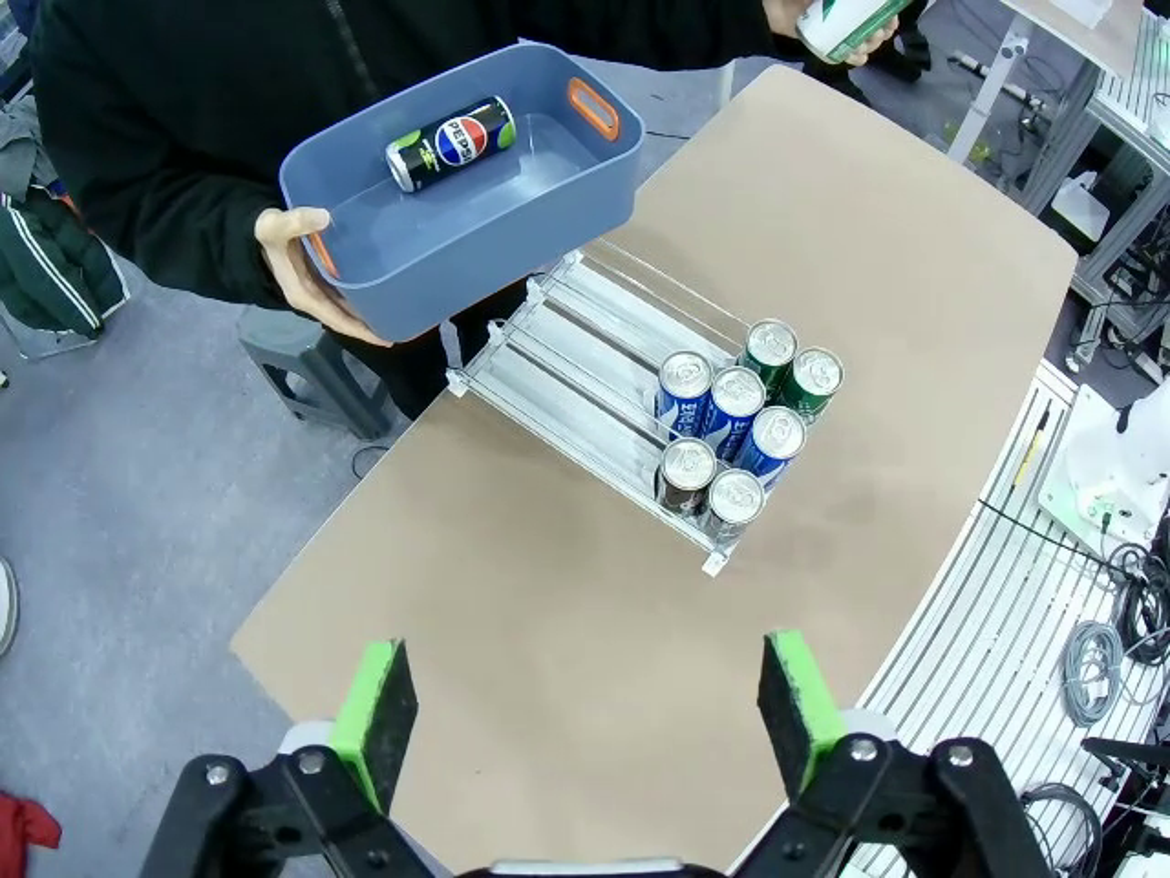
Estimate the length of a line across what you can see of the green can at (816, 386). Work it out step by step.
Actual span ~ 4.6 cm
Edges: (791, 369), (831, 396)
Apparent span = sqrt((831 - 791)**2 + (396 - 369)**2) = 48 px
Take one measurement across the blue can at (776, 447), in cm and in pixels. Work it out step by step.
Actual span ~ 4.8 cm
Edges: (752, 428), (792, 460)
Apparent span = sqrt((792 - 752)**2 + (460 - 428)**2) = 51 px
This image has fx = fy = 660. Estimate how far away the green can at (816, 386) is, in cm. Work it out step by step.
Distance = focal length * actual span / apparent span = 660 * 4.6 / 48 = 63.2 cm
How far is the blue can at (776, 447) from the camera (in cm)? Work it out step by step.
Distance = focal length * actual span / apparent span = 660 * 4.8 / 51 = 62.1 cm
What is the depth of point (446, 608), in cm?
69.1
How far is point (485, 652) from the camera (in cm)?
67.3
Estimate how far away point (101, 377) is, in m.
1.845
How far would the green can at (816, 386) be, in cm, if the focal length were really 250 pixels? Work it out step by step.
Distance = focal length * actual span / apparent span = 250 * 4.6 / 48 = 24.0 cm
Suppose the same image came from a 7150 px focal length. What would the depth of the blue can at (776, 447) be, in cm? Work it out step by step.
Distance = focal length * actual span / apparent span = 7150 * 4.8 / 51 = 672.9 cm
